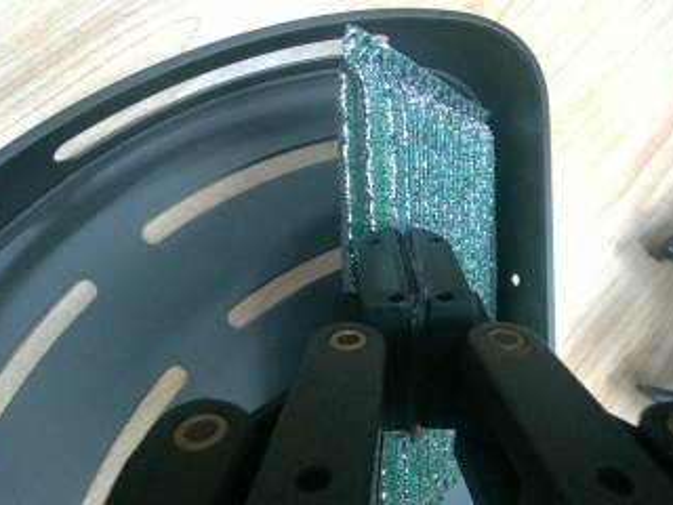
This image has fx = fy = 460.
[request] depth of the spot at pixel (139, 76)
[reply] Close to 0.124m.
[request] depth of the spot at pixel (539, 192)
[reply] Close to 0.157m.
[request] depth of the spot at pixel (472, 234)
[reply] Close to 0.165m.
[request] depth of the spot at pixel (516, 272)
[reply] Close to 0.169m.
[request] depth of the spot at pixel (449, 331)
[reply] Close to 0.080m.
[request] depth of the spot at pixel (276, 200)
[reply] Close to 0.168m.
